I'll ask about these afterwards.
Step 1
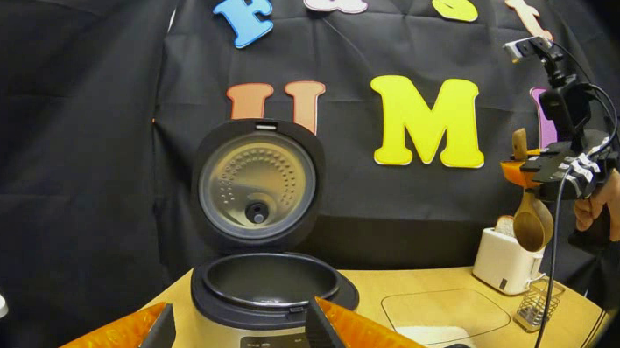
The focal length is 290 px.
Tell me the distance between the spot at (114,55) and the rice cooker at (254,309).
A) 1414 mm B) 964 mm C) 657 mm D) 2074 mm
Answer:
B)
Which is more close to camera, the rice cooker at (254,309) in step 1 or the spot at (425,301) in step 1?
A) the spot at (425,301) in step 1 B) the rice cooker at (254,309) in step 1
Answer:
B)
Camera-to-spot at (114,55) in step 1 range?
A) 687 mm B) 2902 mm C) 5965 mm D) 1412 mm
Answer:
A)
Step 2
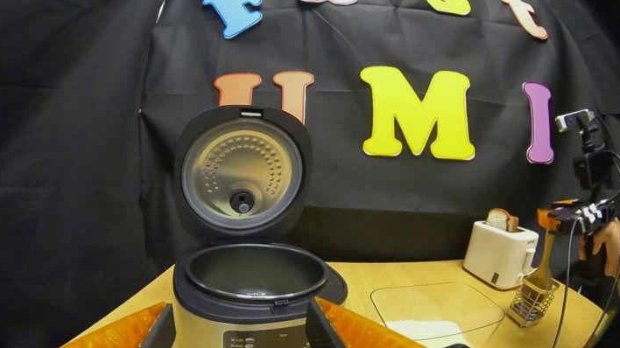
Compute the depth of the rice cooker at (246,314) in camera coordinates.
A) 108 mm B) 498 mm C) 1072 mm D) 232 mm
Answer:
D)
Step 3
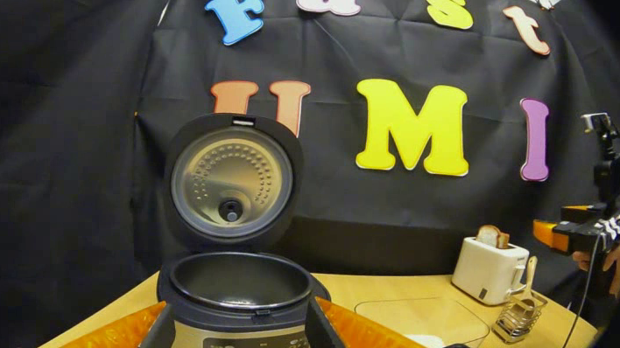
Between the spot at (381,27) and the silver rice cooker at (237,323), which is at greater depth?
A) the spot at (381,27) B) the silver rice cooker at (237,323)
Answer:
A)
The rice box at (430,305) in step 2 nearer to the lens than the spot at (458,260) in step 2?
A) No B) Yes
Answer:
B)
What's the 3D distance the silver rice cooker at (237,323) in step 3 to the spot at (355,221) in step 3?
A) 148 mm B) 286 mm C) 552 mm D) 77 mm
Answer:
C)
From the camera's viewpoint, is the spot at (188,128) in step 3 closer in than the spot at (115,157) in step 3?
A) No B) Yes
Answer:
B)
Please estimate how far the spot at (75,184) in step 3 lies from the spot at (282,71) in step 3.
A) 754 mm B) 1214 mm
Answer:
A)
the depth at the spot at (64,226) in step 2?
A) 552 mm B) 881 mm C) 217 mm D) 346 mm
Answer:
A)
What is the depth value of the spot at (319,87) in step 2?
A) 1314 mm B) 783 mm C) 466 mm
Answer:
B)
